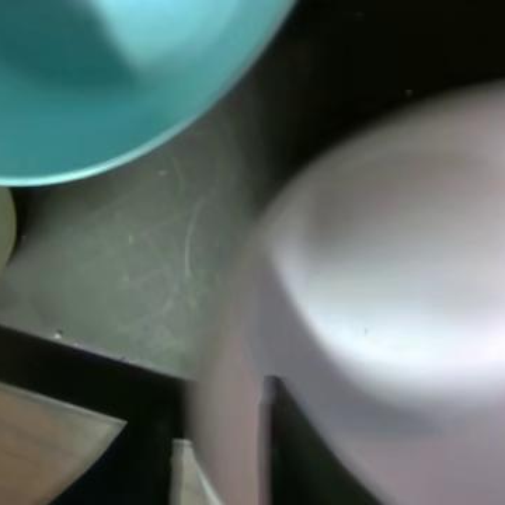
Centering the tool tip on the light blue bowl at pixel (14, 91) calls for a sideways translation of 5.1 cm left.
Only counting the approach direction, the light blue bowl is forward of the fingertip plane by 4.9 cm.
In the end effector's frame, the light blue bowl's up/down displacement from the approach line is 6.0 cm up.
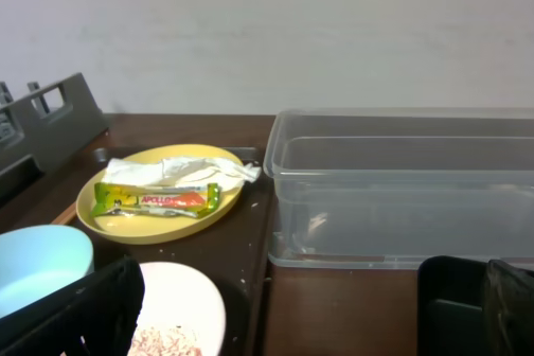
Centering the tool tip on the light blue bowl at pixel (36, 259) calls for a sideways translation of 23.6 cm left.
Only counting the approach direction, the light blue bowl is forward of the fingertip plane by 16.1 cm.
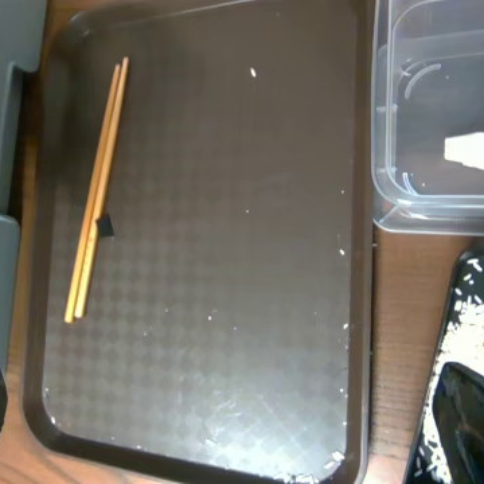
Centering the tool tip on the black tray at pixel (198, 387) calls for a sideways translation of 1.4 cm left.
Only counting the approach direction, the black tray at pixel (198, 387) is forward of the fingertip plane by 19.5 cm.
